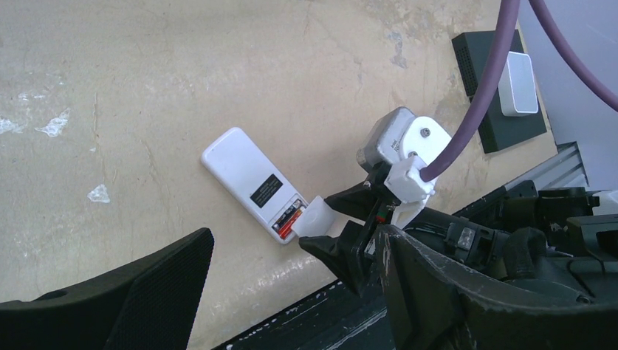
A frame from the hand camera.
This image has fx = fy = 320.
what is distance of pixel x=199, y=284 to the camera -> 12.6 centimetres.
From the camera, how far is pixel x=79, y=13? -> 30.0 centimetres.
I'd like the distance from the camera to pixel x=30, y=290. -> 26.3 centimetres.
Measure how much further back pixel x=430, y=159 is relative to pixel x=410, y=263. -> 8.2 centimetres.
Depth of pixel x=158, y=100 from the viewer? -> 32.1 centimetres.
Not the pixel distance, the real one: how far is pixel x=113, y=26 from pixel x=158, y=100? -> 8.1 centimetres.
So how far away from us is pixel x=113, y=26 in this picture? -> 31.1 centimetres.
